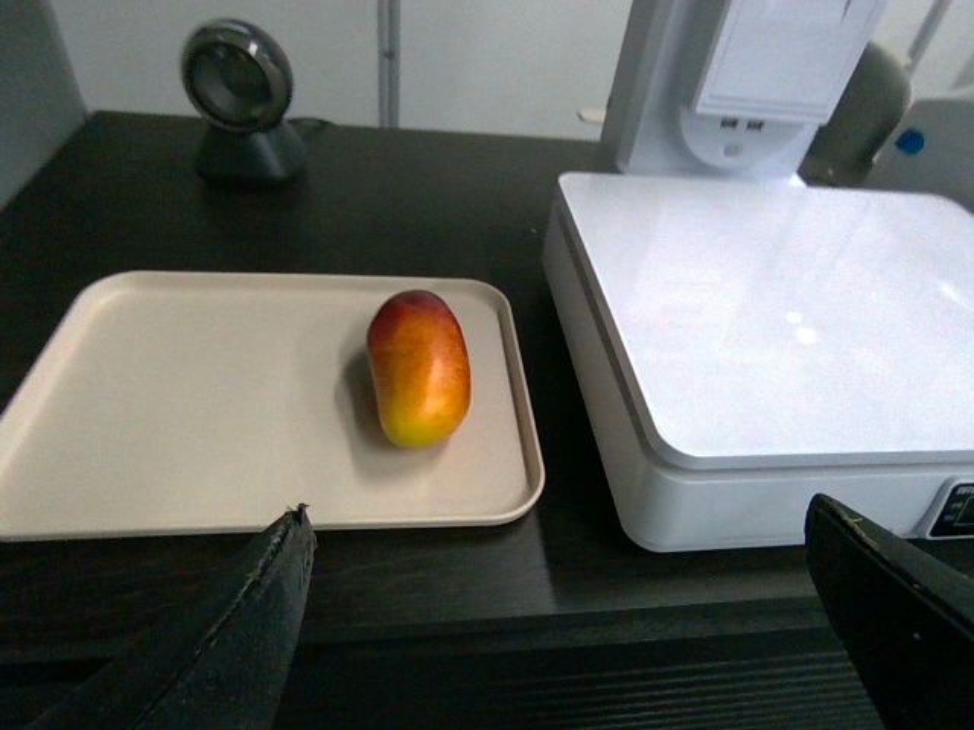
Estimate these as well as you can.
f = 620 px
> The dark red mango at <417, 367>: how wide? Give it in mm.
Approximately 57 mm.
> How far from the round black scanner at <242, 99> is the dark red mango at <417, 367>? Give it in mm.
Approximately 361 mm.
